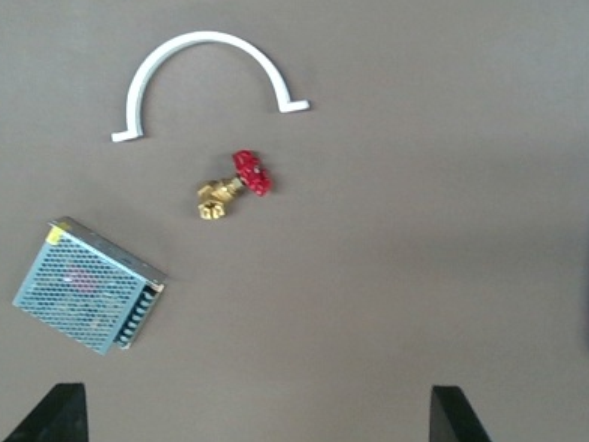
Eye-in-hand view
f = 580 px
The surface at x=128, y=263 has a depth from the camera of 606 millimetres.
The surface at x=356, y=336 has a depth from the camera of 643 millimetres.
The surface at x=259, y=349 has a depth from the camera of 650 millimetres.
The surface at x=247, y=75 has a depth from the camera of 592 millimetres.
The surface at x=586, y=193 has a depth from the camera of 604 millimetres.
